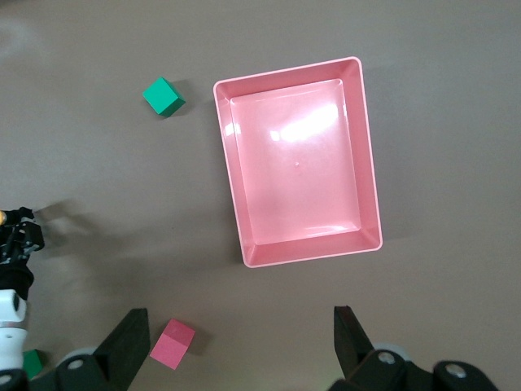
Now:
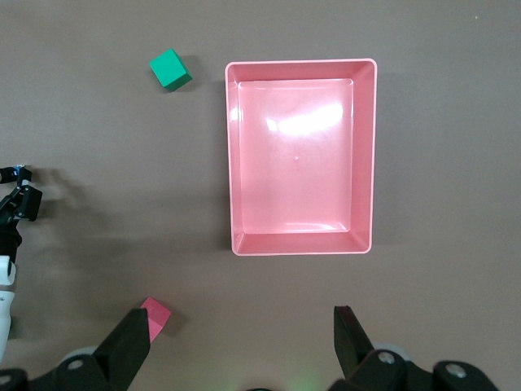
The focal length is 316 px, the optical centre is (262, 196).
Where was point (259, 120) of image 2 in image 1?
[255, 132]
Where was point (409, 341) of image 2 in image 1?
[439, 335]
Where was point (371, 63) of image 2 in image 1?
[355, 60]
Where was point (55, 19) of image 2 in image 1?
[53, 66]
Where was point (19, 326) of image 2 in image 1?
[53, 360]
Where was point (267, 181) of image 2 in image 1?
[271, 190]
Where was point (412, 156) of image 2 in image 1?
[413, 146]
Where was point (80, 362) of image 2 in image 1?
on the gripper
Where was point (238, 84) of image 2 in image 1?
[230, 100]
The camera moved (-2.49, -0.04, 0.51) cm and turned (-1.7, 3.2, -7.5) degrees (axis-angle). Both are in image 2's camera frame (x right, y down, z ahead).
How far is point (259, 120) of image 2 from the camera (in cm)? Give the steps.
Same point in image 1: (255, 132)
Lens distortion: small
With the camera's turn undone = (255, 132) rotated by (1.7, -3.2, 7.5) degrees = (246, 121)
Parallax in x = 246 - 259 = -13 px
Pixels from centre = 246 - 262 = -16 px
Depth = (focal length * move right - pixels from centre * move ahead) / parallax = (316 * (-2.49) - (-16) * 0.51) / (-13) = (-786.84 - (-8.16)) / (-13) = -778.68 / (-13) = 59.9 cm
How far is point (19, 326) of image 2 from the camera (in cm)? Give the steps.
Same point in image 1: (53, 360)
Lens distortion: small
With the camera's turn undone = (53, 360) rotated by (1.7, -3.2, 7.5) degrees = (10, 324)
Parallax in x = 10 - 19 = -9 px, too small to triangulate
Depth: about 69.0 cm
